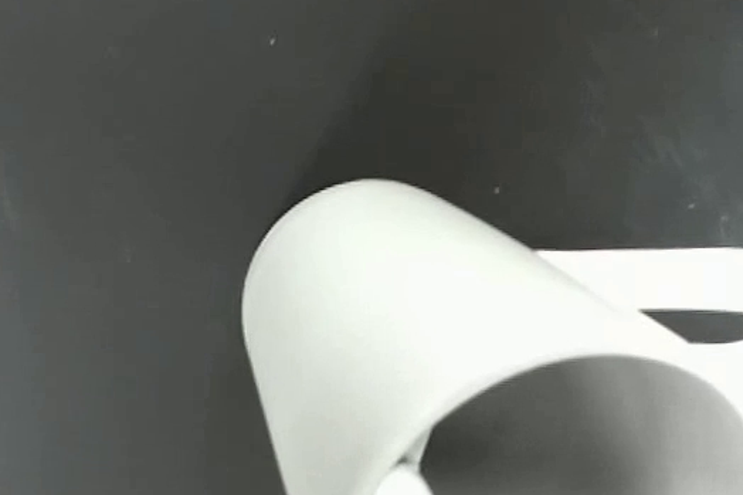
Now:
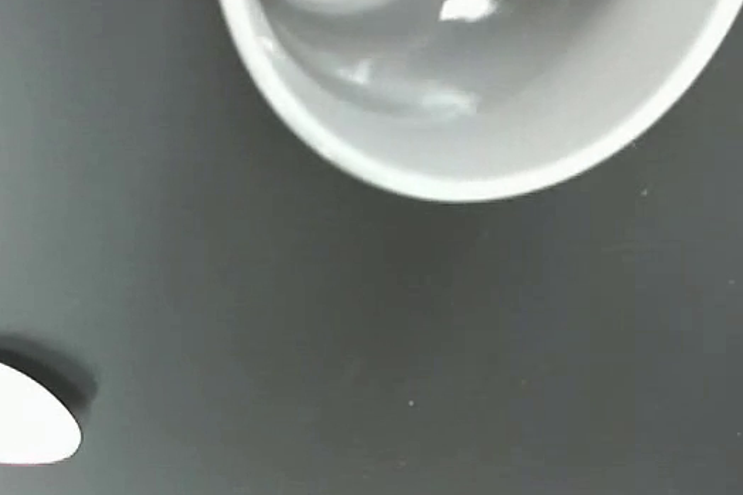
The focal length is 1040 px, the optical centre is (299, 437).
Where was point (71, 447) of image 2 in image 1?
out of view
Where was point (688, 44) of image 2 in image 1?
out of view
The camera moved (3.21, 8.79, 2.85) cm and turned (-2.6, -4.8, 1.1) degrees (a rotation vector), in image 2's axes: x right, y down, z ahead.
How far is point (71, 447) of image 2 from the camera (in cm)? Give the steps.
In image 1: out of view, so can't triangulate
Depth ≈ 32.8 cm
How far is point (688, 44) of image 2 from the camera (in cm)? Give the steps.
In image 1: out of view, so can't triangulate
Depth ≈ 16.7 cm
